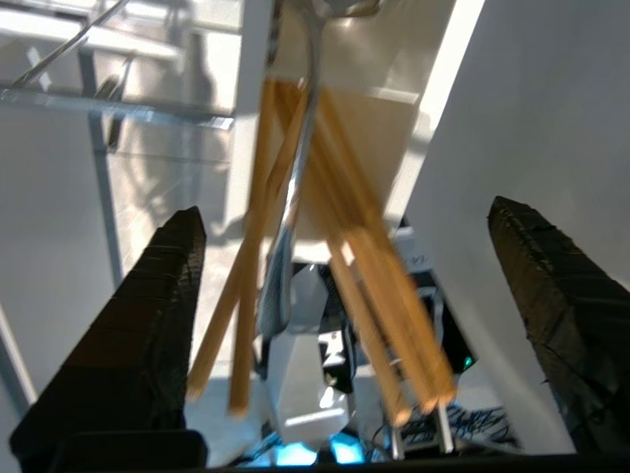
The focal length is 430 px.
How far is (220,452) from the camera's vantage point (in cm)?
143.2

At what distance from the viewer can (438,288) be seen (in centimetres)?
67.8

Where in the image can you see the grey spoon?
[290, 217]

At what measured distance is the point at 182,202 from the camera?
2.762 ft

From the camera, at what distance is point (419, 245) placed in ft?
2.085

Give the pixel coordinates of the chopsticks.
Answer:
(349, 289)

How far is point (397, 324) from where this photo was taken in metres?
0.148

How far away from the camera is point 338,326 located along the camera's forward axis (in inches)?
31.32

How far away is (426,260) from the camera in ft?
2.141

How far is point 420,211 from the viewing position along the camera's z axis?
0.629 m
